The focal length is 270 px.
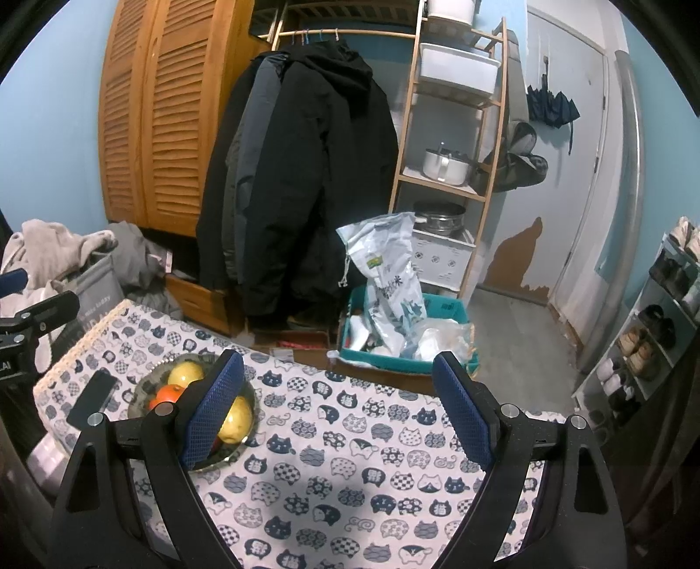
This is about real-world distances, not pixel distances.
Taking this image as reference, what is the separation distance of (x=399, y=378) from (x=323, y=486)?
35.4 centimetres

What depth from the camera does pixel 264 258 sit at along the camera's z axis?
64.6 centimetres

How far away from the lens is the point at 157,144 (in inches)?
26.76

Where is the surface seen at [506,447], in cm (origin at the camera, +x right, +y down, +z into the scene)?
(4.7, 4.6, 5.5)

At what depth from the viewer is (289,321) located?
1.011 meters

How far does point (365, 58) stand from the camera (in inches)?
31.46

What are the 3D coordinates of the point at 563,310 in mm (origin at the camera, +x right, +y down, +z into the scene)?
(1551, 187, 1378)

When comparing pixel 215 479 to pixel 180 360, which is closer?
pixel 215 479

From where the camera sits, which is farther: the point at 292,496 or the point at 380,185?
the point at 380,185

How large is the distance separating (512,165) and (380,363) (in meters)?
0.715

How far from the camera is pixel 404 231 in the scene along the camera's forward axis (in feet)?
2.240

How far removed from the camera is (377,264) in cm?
61.4

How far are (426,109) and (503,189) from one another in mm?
426

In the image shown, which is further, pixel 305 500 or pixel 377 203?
pixel 377 203

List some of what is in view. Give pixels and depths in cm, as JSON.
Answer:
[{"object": "shelf rack", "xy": [446, 175], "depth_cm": 72.0}, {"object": "bowl", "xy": [145, 390], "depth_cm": 38.4}]

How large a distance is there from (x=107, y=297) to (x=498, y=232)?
74.59 inches

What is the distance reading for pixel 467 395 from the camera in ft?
0.262

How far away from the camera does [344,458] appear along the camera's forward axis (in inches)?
14.56
